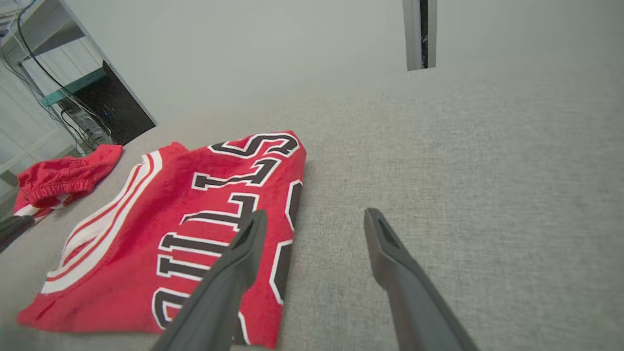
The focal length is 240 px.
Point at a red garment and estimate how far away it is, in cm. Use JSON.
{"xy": [57, 181], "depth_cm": 33.0}
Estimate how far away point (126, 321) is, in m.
0.147
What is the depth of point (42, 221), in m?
0.381
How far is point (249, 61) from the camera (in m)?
0.687
